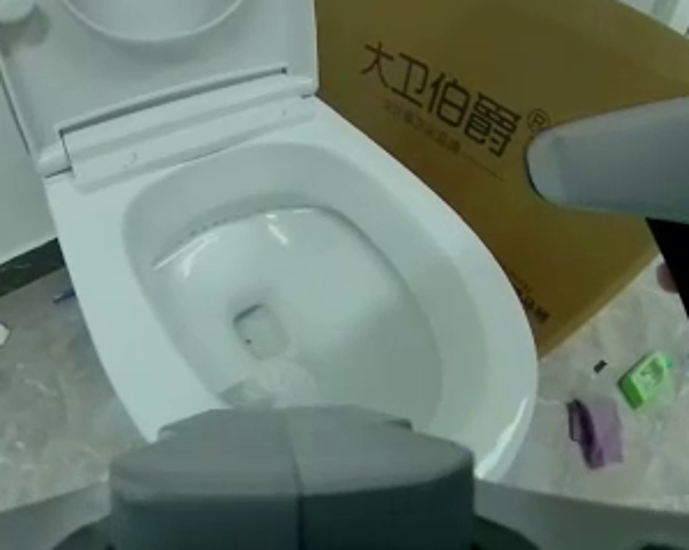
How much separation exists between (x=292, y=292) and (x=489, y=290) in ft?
1.02

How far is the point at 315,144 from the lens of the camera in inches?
16.22

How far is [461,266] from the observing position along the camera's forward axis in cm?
31.2

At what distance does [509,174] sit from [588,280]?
0.21 meters

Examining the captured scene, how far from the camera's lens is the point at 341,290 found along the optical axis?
0.48m

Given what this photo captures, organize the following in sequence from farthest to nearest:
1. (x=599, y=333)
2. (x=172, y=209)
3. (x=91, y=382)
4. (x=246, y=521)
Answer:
(x=599, y=333)
(x=91, y=382)
(x=172, y=209)
(x=246, y=521)

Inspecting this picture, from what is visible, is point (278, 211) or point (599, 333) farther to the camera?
point (599, 333)

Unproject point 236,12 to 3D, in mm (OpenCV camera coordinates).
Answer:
(-114, -311, 344)

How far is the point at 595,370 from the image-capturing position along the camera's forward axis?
2.614 feet

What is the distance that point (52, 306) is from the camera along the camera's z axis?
0.65m

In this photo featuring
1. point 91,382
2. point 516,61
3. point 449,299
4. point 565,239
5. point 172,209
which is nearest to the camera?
point 449,299

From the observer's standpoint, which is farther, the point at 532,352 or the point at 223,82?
the point at 223,82

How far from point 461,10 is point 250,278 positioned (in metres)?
0.53

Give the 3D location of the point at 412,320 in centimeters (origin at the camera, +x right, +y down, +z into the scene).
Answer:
(7.6, 5.0, 39.1)

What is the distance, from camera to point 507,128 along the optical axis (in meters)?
0.51

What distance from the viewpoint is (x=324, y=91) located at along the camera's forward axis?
0.80 m

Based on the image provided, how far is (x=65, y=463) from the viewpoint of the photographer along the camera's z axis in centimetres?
46.8

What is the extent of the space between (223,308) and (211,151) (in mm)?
232

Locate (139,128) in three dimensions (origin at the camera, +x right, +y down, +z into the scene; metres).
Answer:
(-0.226, -0.172, 0.337)

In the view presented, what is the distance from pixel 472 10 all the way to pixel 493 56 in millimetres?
76

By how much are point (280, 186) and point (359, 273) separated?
6.15 inches

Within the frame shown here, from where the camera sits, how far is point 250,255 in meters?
0.50

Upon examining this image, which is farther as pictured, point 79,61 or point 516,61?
point 516,61
